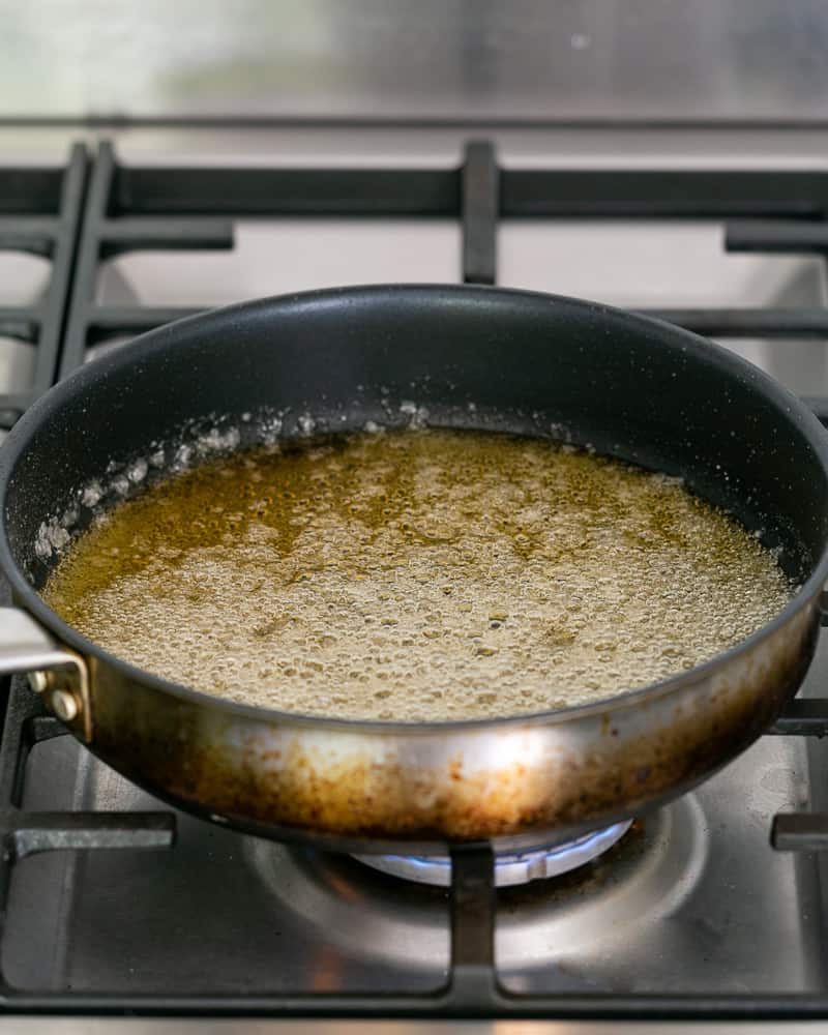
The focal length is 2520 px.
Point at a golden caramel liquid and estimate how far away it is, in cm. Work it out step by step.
Pixel: (417, 575)
Endpoints: (50, 581), (785, 581)
Size in pixels = 785 - 50 = 735 px
True size ≈ 25.1 cm
Distance from the camera = focal length * true size / size in pixels = 2520 * 25.1 / 735 = 86.1 cm
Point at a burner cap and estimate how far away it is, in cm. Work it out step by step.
Pixel: (503, 863)
Endpoints: (354, 857), (625, 832)
Size in pixels = sqrt((625 - 354)^2 + (857 - 832)^2) = 272 px
True size ≈ 8.4 cm
Distance from the camera = focal length * true size / size in pixels = 2520 * 8.4 / 272 = 77.8 cm
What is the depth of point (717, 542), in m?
0.885
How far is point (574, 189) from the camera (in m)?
1.085
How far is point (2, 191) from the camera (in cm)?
110.3
